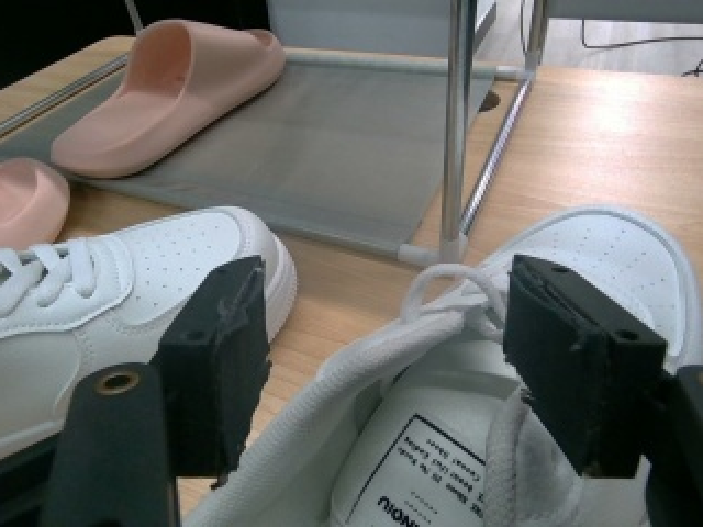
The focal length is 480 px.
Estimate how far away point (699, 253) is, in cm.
27.1
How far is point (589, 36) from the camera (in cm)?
194.5
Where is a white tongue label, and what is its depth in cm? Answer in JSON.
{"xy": [422, 488], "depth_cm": 13.9}
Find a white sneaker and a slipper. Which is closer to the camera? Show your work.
White sneaker: pixel (5, 323), depth ≈ 18.1 cm
Slipper: pixel (201, 64), depth ≈ 41.2 cm
Compare the depths: 18.1 < 41.2
Closer: white sneaker
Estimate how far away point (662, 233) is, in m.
0.205
